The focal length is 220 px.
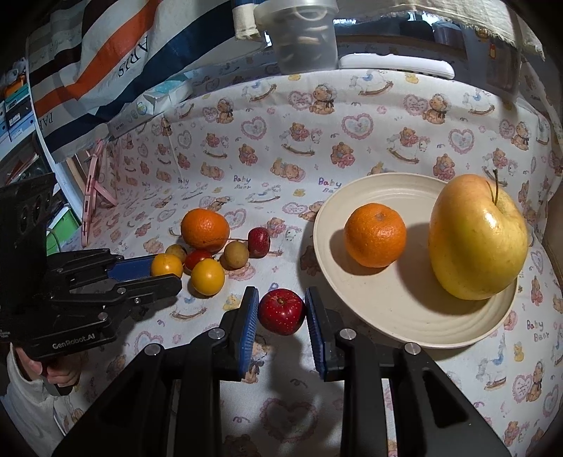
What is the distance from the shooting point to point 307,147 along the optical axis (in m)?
0.255

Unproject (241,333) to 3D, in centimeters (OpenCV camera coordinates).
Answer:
(-1.6, 3.9, 8.1)

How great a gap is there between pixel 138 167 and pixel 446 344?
557 millimetres

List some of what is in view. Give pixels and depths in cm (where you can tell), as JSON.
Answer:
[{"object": "plate", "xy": [405, 316], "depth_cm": 12.7}, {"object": "striped fabric", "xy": [106, 56]}, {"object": "small red apple", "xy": [280, 311], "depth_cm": 10.8}]

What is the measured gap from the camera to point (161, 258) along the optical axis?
0.157m

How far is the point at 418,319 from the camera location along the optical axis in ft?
0.400

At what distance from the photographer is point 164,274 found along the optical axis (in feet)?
0.502

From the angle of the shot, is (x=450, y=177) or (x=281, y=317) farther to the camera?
(x=450, y=177)

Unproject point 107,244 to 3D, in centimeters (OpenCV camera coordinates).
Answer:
(-29.8, 1.3, 28.2)

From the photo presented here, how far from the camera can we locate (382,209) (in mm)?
151

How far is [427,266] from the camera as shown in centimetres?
15.0

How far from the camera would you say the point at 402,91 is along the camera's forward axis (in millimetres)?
164

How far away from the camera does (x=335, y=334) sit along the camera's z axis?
0.081 meters

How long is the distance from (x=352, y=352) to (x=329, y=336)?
0.039 ft

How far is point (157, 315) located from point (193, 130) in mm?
270

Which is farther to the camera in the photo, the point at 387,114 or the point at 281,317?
the point at 387,114

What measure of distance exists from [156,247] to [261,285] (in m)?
0.162

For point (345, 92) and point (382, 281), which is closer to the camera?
point (382, 281)
